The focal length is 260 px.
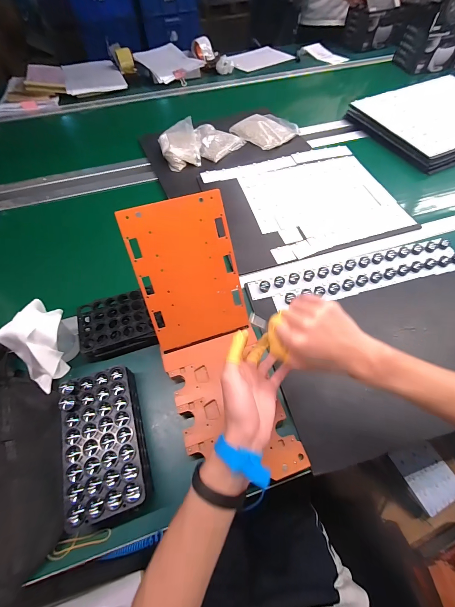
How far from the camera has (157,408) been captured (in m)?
0.46

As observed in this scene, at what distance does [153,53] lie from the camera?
3.816 ft

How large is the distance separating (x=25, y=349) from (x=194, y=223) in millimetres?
327

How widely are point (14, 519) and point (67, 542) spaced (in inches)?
3.69

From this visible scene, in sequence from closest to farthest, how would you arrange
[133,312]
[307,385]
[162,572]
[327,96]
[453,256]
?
[162,572], [307,385], [133,312], [453,256], [327,96]

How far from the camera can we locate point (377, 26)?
3.809 feet

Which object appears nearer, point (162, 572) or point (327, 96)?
point (162, 572)

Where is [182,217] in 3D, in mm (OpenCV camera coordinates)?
(-69, -132, 405)

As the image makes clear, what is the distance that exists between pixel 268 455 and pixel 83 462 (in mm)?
257

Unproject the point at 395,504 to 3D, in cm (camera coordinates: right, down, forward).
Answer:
(49.7, 59.4, 77.9)

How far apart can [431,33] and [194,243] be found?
1.34 meters

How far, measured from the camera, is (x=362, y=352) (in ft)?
1.00

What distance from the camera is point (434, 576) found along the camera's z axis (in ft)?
2.21

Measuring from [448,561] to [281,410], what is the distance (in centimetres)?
75.7

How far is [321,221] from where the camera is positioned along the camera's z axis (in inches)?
25.99

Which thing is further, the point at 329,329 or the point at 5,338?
the point at 5,338

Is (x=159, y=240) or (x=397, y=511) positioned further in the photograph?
(x=397, y=511)

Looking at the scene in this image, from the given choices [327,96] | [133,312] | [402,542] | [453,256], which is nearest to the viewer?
[133,312]

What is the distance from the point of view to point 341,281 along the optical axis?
567mm

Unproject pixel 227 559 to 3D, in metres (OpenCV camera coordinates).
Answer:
(0.000, 0.481, 0.494)

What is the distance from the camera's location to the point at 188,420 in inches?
17.32

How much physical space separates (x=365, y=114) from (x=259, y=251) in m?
0.69

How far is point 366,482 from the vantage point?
812mm
